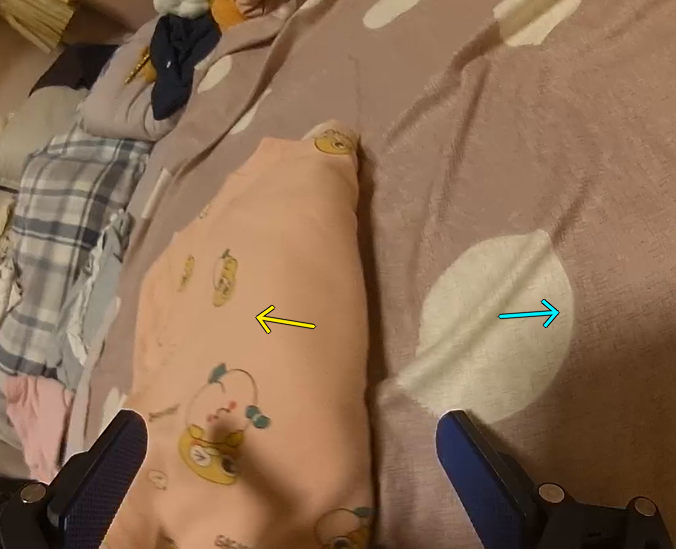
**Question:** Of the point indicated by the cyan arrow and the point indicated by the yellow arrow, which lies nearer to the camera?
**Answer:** The point indicated by the cyan arrow

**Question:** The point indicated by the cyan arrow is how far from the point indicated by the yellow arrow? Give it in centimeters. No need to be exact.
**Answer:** 10 cm

